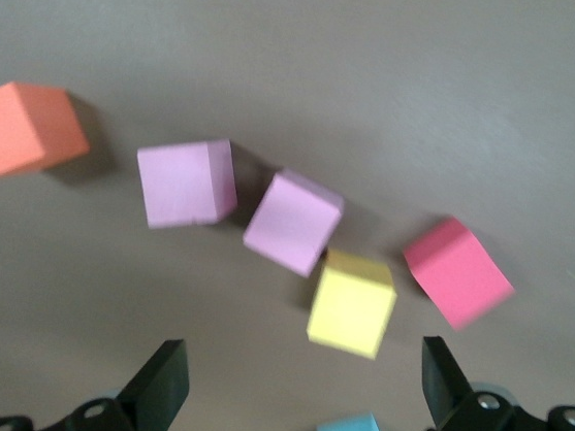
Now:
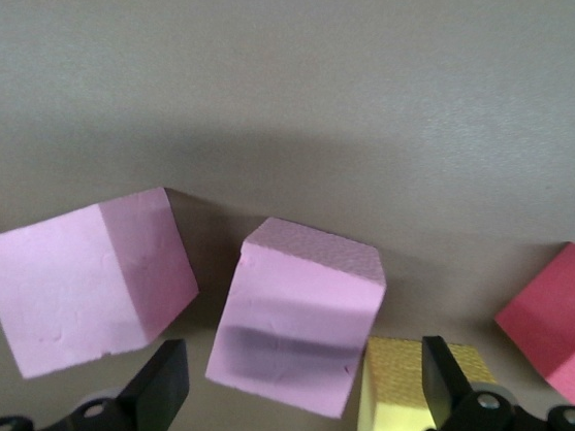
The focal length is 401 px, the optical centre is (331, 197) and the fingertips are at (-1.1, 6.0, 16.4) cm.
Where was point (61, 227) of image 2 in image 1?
[184, 150]
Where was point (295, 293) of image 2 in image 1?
[295, 206]
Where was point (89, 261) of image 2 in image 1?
[195, 171]
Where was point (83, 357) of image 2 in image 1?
[181, 218]
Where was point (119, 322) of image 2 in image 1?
[204, 205]
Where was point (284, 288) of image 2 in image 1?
[290, 203]
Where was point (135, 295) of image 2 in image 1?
[215, 193]
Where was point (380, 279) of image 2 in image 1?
[340, 208]
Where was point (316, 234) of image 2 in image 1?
[311, 181]
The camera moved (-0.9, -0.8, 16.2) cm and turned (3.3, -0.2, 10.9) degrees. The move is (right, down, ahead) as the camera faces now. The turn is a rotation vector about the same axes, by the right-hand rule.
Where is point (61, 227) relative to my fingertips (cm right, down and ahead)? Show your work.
Match in image 1: (184, 150)
Lens distortion: small
Corrected for the turn = (184, 150) rotated by (-3.3, 0.2, -10.9) degrees = (182, 202)
Disparity in x = 182 − 61 = 121 px
Pixels from centre = 182 − 331 = -149 px
Depth = (focal length × move right − pixels from centre × move ahead) ÷ disparity = (401 × (-0.9) − (-149) × 16.2) ÷ 121 = (-360.9 − (-2413.8)) ÷ 121 = 2052.9 ÷ 121 = 17.0 cm
Right of the camera = (x − centre x) × depth ÷ focal length = (61 − 331) × 17.0 ÷ 401 = -11.4 cm
Down from the camera = (y − centre y) × depth ÷ focal length = (227 − 197) × 17.0 ÷ 401 = 1.3 cm
From the fingertips = (right, down, depth) − fingertips = (-11.4, 1.3, 17.0) − (-1.1, 6.0, 16.4) = (-10.3, -4.7, 0.6) cm
Is that point where the fingertips would close? no
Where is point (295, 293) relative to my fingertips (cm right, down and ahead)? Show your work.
Match in image 1: (295, 206)
Lens distortion: small
Corrected for the turn = (295, 206) rotated by (-3.3, 0.2, -10.9) degrees = (301, 236)
Disparity in y = 236 − 293 = -57 px
Pixels from centre = 236 − 197 = 39 px
Depth = (focal length × move down − pixels from centre × move ahead) ÷ disparity = (401 × (-0.8) − 39 × 16.2) ÷ (-57) = (-320.8 − 631.8) ÷ (-57) = -952.6 ÷ (-57) = 16.7 cm
Right of the camera = (x − centre x) × depth ÷ focal length = (295 − 331) × 16.7 ÷ 401 = -1.5 cm
Down from the camera = (y − centre y) × depth ÷ focal length = (293 − 197) × 16.7 ÷ 401 = 4.0 cm
From the fingertips = (right, down, depth) − fingertips = (-1.5, 4.0, 16.7) − (-1.1, 6.0, 16.4) = (-0.4, -2.0, 0.3) cm
Is that point where the fingertips would close? no
